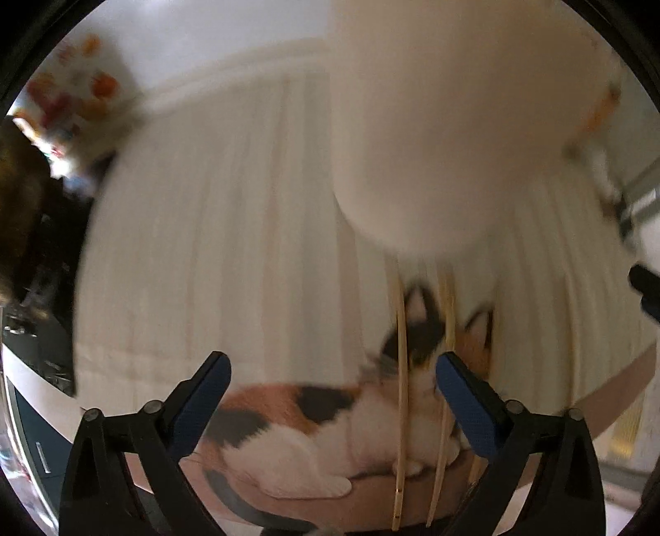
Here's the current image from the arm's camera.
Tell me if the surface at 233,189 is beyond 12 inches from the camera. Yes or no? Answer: no
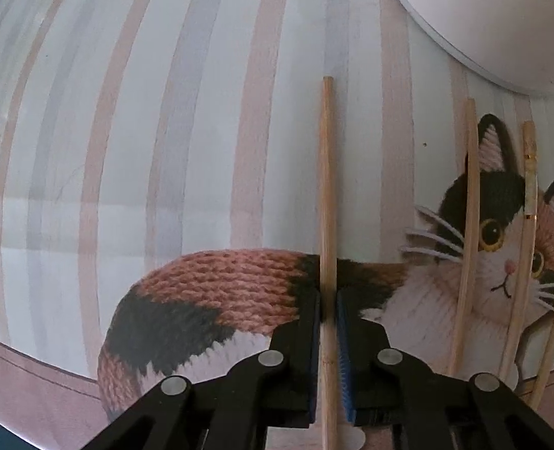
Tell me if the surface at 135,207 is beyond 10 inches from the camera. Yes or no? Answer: no
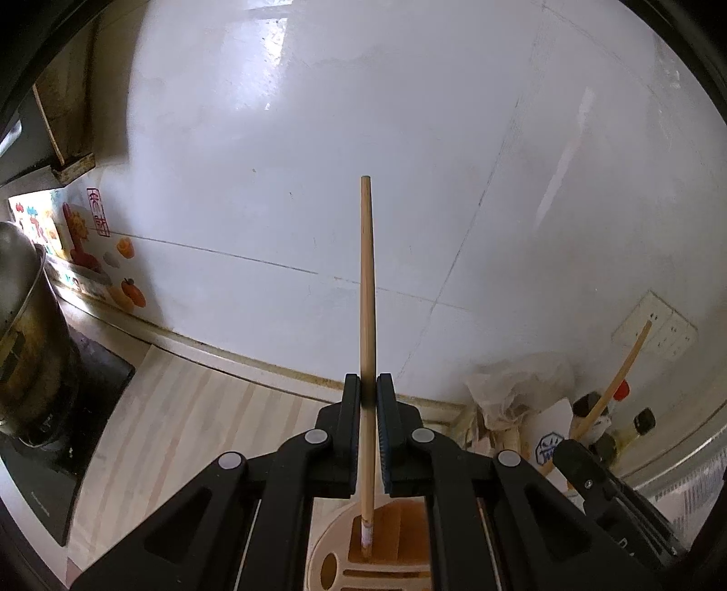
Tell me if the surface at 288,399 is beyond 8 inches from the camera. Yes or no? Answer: yes
